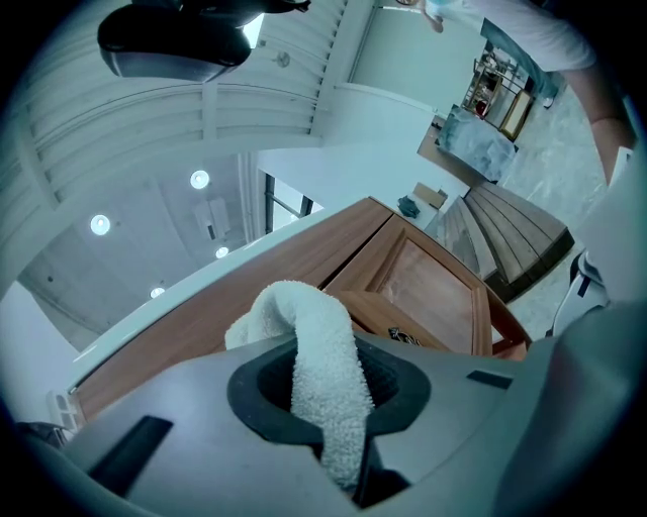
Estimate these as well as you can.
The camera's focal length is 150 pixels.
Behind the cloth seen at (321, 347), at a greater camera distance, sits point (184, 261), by 4.2 m.
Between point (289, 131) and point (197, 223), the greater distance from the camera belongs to point (197, 223).
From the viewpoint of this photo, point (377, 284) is 0.2 m away.
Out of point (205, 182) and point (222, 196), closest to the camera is point (205, 182).
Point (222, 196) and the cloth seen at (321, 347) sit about 5.2 m from each other.
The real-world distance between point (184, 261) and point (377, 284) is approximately 6.4 m.
